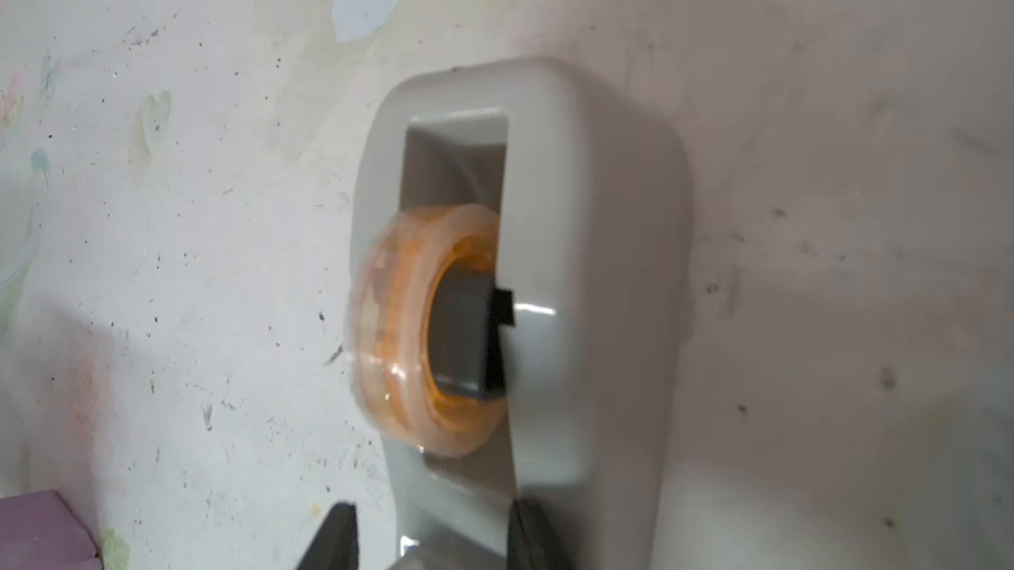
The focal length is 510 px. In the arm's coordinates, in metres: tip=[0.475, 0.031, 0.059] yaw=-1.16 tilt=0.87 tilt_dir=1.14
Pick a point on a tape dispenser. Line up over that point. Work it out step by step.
Tape dispenser: pixel (592, 230)
Going straight down, the gripper lands at: (458, 514)
Error right in the image ≈ 0.035 m
Error up in the image ≈ 0.049 m
Image right, in the arm's axes = (cos(yaw), sin(yaw)) = (cos(-1.16), sin(-1.16)) = (0.399, -0.917)
Image up, in the arm's axes = (-sin(yaw), cos(yaw)) = (0.917, 0.399)
Move = error right × image right + error up × image up = 0.035 × (0.399, -0.917) + 0.049 × (0.917, 0.399) = (0.059, -0.013) m
New position = tip + move = (0.475, 0.031) + (0.059, -0.013) = (0.534, 0.018) m
Distance to move = √(0.059² + (-0.013)²) = 0.060 m
Lined up before moving (within 0.02 m)? 0.060 ≥ 0.02, so no
